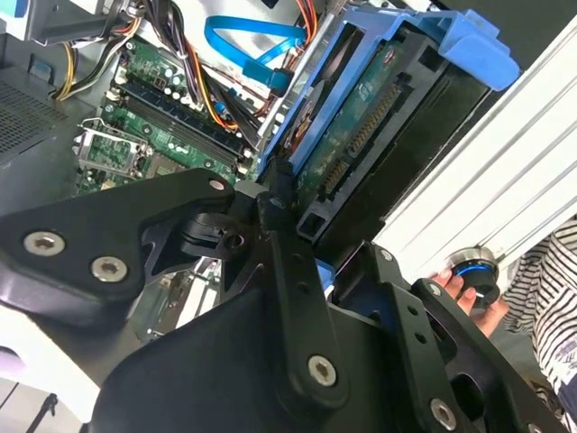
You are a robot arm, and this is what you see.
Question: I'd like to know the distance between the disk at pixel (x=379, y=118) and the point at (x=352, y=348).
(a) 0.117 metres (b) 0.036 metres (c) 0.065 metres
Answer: c

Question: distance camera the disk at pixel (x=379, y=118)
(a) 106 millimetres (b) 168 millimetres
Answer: a

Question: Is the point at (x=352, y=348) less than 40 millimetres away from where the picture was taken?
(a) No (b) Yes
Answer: a

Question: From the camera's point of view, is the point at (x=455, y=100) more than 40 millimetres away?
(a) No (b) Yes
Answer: b

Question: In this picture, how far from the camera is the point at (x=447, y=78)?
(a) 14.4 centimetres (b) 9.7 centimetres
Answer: b

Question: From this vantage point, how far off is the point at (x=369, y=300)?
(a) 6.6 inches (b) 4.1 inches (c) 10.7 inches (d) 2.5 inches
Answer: b

